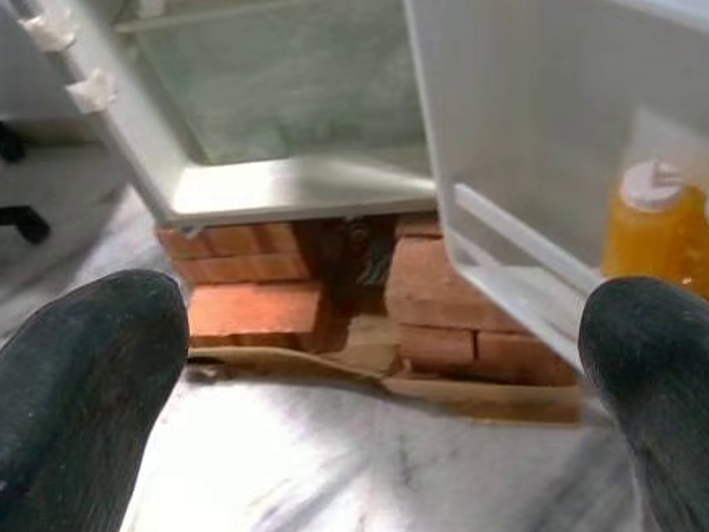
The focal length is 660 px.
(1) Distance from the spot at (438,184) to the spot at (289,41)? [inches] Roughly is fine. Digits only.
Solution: 11
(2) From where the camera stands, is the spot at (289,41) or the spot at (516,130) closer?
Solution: spot at (516,130)
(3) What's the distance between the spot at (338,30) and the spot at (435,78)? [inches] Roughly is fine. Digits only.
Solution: 11
